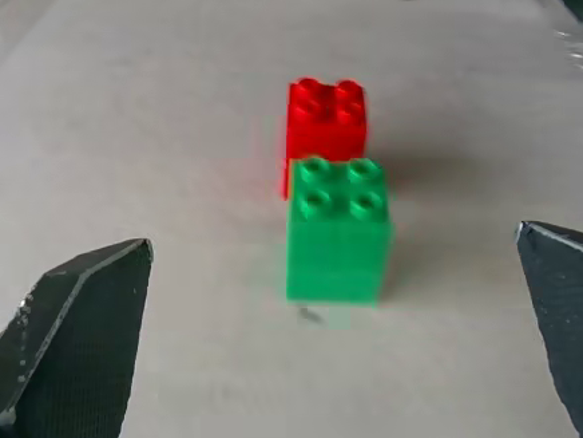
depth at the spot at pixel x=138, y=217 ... 19.8 cm
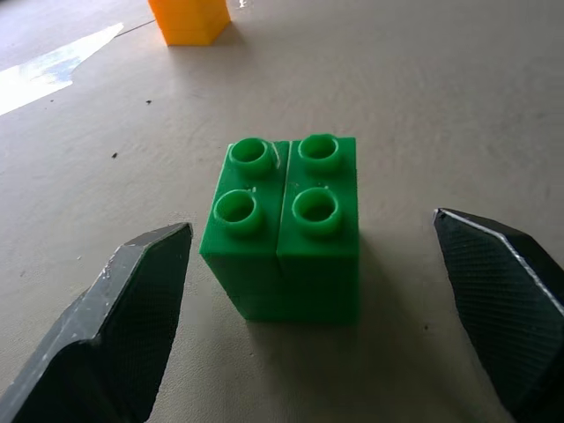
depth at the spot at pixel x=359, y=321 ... 9.5 cm
